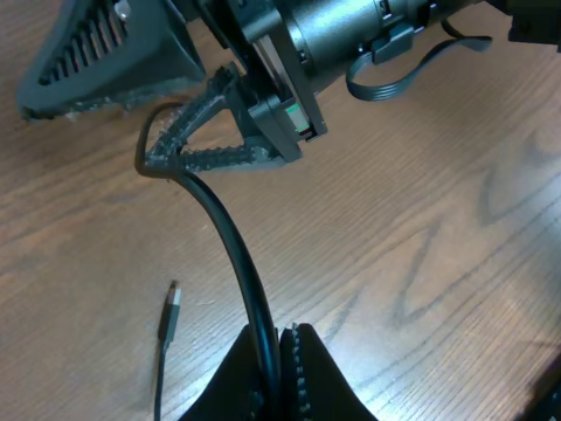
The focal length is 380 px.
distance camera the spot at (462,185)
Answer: Roughly 38.1 cm.
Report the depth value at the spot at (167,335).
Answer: Roughly 29.5 cm.
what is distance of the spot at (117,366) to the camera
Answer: Roughly 28.6 cm.
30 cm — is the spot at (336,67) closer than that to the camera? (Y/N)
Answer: Y.
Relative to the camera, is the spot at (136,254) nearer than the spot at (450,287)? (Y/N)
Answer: Y.
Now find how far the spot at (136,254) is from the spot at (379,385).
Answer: Roughly 23.7 cm.
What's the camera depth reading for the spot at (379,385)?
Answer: Roughly 33.4 cm.
